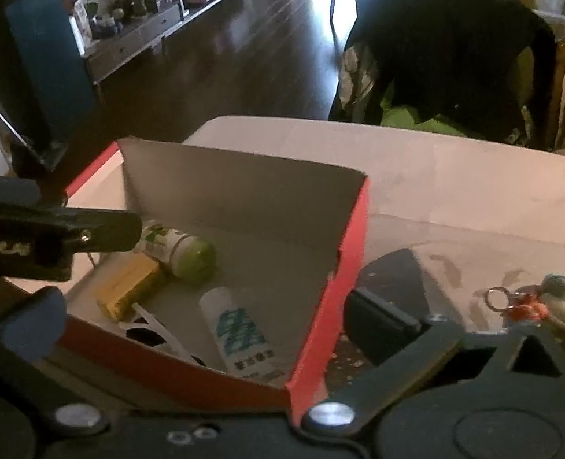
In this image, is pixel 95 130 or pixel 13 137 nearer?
pixel 13 137

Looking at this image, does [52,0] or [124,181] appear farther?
[52,0]

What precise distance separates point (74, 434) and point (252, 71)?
9.420 feet

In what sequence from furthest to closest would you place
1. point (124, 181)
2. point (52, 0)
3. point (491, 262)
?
point (52, 0) → point (124, 181) → point (491, 262)

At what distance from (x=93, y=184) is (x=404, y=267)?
1.108 feet

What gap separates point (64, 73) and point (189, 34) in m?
1.626

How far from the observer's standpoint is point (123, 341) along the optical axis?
27.2 cm

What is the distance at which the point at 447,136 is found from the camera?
589 millimetres

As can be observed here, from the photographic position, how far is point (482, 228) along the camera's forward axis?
459mm

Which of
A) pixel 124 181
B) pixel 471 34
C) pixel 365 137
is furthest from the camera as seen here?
pixel 471 34

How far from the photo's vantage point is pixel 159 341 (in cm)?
37.7

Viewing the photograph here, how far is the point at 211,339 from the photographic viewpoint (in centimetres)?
38.0

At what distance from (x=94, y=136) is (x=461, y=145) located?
85.67 inches

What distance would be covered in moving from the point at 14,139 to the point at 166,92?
3.437 ft

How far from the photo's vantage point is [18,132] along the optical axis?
1.982 meters

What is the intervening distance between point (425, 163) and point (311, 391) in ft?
1.170

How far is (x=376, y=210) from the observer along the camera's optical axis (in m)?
0.498

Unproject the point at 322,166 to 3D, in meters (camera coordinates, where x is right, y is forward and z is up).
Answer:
(0.037, 0.384, 0.055)

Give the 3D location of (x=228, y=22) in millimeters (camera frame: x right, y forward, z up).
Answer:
(-442, 3535, 1854)

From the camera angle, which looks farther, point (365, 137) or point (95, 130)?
point (95, 130)

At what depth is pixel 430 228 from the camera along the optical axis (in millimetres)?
467

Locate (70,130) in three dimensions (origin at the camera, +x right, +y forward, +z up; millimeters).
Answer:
(-1192, 2185, 553)

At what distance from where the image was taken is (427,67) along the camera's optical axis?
1.022 m
